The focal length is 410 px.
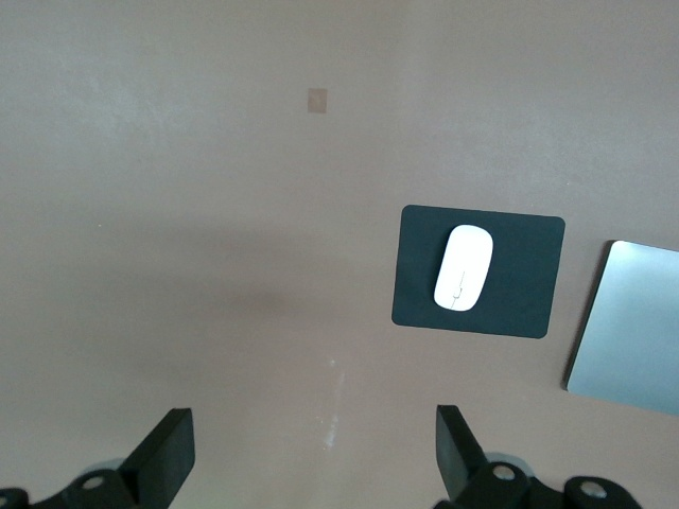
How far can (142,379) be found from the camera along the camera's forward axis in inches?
23.80

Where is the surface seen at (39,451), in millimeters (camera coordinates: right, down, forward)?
(-475, 301, 640)

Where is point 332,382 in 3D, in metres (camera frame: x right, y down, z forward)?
(-0.014, 0.174, 0.581)

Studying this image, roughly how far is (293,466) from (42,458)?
1.309ft

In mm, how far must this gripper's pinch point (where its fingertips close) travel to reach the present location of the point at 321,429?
470

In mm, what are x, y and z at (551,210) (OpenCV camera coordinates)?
(264, -62, 518)

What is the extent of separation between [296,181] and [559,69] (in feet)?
1.142

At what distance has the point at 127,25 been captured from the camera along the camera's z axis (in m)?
0.520

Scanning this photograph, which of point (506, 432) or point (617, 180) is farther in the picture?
point (506, 432)

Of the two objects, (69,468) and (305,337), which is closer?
(305,337)

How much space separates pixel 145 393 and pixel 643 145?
2.459 ft

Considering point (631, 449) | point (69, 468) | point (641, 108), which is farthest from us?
point (69, 468)

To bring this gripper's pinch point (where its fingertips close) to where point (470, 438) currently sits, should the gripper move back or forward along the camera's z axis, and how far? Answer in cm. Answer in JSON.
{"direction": "back", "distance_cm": 4.0}

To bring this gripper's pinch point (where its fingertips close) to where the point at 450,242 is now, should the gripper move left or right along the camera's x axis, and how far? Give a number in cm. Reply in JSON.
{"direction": "right", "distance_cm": 14.5}

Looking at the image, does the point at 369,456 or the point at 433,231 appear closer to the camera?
the point at 433,231

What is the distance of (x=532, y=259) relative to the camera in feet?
1.738

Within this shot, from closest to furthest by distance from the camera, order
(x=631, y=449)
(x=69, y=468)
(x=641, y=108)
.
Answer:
(x=641, y=108) < (x=631, y=449) < (x=69, y=468)

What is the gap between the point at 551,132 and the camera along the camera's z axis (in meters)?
0.502

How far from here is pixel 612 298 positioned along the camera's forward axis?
1.720 ft

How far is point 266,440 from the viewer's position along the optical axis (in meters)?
0.605

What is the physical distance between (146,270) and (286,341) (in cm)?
22.1

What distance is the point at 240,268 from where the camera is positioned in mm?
563

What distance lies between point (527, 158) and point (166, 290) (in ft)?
1.683

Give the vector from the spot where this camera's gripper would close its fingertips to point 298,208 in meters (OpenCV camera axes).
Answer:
(-0.048, -0.129, 0.378)

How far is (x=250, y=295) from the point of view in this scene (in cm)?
56.9

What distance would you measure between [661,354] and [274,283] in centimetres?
51.9

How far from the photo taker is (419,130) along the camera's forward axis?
0.514m
